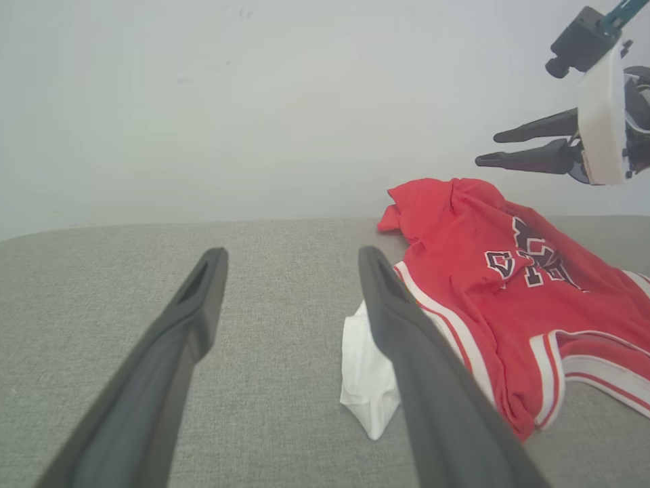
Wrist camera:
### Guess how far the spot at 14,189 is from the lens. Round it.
55 centimeters

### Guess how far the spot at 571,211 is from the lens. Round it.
78 centimeters

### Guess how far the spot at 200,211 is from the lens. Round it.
63 centimeters

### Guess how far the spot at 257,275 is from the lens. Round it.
33 centimeters

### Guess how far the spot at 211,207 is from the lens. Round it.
63 centimeters

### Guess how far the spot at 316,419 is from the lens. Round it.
21 centimeters

